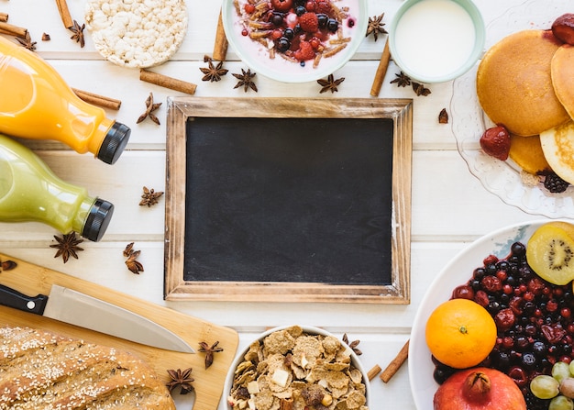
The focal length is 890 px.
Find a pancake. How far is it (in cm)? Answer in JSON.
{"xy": [521, 83], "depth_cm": 83.4}
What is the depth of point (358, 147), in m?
0.872
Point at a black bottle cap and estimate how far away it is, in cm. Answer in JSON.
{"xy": [97, 220], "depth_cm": 82.3}
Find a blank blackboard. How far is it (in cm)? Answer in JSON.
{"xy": [288, 200], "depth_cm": 87.4}
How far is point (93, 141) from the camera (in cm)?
81.8
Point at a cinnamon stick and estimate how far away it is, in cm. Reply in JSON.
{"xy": [380, 71], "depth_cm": 86.5}
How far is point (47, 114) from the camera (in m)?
0.804
